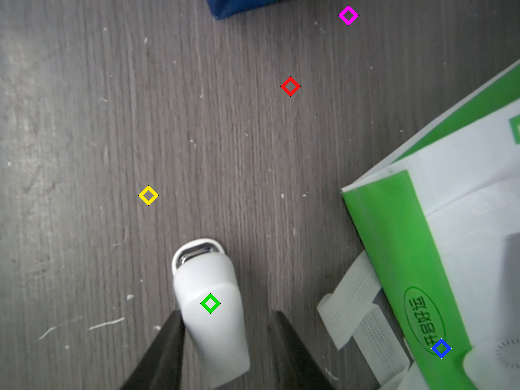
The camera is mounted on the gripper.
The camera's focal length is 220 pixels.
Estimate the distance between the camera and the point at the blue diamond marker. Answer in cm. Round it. That's 14 cm.
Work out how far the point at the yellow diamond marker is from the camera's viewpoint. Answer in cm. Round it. Somewhere near 11 cm.
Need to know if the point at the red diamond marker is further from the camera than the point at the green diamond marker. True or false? True.
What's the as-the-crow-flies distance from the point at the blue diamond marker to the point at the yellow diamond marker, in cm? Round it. Best guess: 18 cm.
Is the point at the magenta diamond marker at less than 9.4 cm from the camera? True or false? False.
